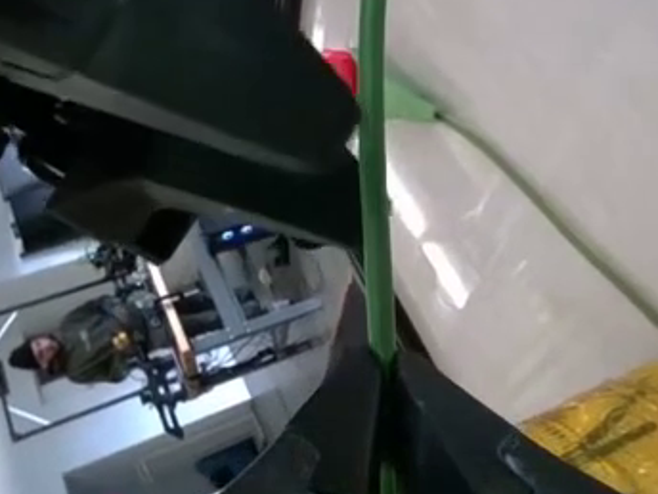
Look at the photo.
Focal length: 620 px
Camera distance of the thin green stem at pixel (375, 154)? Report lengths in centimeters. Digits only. 10.4
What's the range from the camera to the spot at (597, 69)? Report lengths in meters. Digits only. 0.290
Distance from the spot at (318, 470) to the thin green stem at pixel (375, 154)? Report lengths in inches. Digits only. 2.2
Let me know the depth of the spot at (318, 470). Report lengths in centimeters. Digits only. 6.4
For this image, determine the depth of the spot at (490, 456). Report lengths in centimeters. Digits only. 6.7
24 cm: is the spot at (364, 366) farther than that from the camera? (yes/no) no
